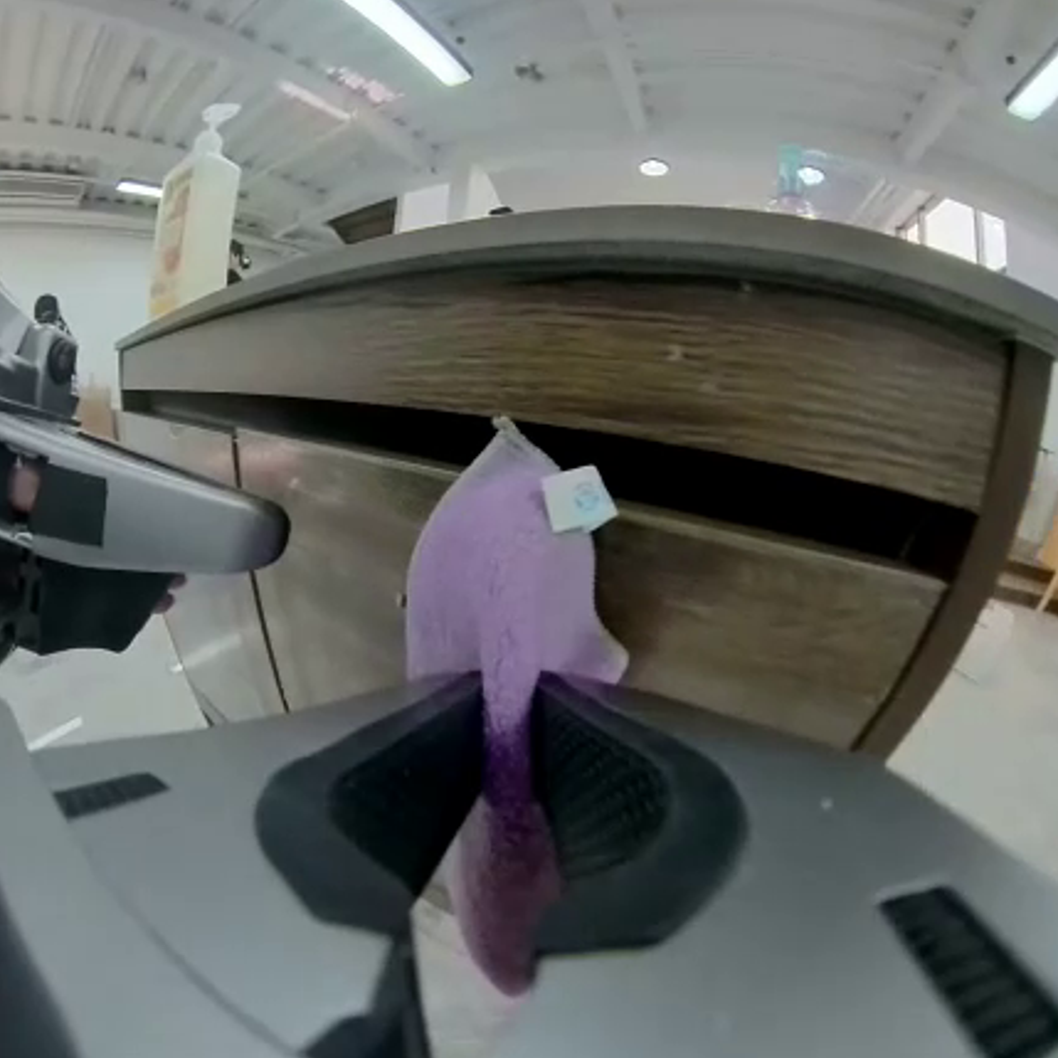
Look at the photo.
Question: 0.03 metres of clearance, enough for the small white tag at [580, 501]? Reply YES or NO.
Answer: YES

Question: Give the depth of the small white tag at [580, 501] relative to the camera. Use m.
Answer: 0.112 metres

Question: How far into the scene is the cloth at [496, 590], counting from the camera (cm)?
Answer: 10.3 centimetres

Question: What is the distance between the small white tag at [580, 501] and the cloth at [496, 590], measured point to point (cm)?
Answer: 3.7 centimetres

